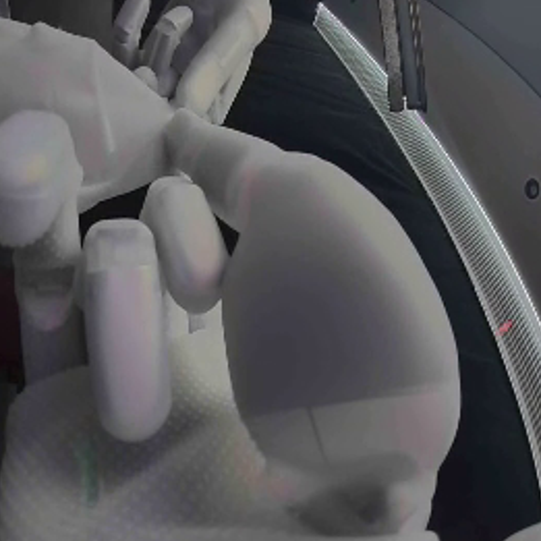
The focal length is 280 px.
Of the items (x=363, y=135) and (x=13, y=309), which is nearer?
(x=13, y=309)

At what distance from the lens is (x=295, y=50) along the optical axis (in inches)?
76.69

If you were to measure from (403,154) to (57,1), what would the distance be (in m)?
2.085

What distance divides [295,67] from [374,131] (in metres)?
0.689

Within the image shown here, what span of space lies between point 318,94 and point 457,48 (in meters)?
0.954

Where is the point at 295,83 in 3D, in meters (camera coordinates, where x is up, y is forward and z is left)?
(0.995, 1.699, -0.189)

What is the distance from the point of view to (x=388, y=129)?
6.237ft

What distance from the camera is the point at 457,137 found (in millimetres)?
1414

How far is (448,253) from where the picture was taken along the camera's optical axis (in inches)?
61.46

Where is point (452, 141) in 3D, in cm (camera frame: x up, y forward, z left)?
(56.8, 145.0, -114.2)

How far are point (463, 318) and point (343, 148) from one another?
1050 mm

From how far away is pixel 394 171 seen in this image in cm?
169.3

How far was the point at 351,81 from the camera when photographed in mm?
2048

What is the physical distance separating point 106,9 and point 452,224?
6.243 feet

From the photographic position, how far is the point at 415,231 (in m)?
1.510

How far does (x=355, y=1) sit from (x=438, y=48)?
40.02 inches

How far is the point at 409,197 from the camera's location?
1.628 m

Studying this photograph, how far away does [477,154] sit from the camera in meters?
1.311

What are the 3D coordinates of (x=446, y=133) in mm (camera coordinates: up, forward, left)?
(621, 1476, -1123)

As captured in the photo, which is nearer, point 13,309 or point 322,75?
point 13,309
